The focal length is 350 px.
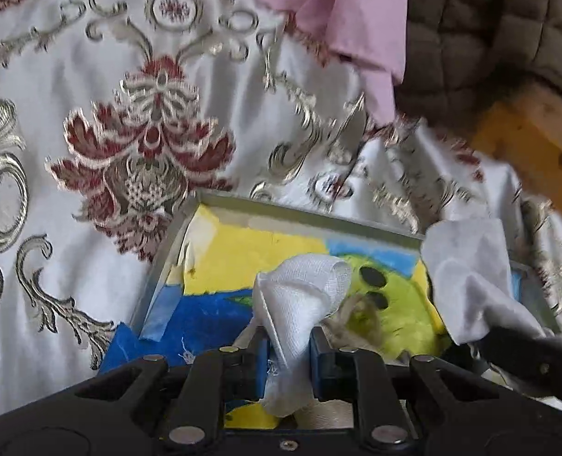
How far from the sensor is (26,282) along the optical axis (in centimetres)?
18.3

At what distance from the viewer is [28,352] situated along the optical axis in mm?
154

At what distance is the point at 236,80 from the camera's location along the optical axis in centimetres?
31.3

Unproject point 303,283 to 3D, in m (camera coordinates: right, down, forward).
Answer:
(0.009, 0.023, 0.139)

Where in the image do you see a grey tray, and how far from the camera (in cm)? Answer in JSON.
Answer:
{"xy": [307, 216], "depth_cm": 29.1}

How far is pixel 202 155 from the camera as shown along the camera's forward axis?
0.306 m

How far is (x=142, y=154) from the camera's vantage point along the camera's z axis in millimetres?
279

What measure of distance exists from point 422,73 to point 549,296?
0.401 metres

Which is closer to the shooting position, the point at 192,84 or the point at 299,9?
the point at 192,84

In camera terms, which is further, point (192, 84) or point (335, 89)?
point (335, 89)

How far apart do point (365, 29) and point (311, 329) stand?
0.486m

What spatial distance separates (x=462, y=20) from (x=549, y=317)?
50.8 cm

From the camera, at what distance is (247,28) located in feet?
1.084

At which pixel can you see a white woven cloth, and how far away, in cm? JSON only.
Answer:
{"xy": [301, 299], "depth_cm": 13.6}

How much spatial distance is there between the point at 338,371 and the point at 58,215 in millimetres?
234

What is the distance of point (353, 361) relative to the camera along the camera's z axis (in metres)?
0.094

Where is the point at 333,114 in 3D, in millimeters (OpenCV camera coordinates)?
(60, -132, 381)

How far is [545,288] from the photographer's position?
0.282 meters

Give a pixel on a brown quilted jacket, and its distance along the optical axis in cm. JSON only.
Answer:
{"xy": [492, 18], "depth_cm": 43.8}

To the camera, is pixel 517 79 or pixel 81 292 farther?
pixel 517 79
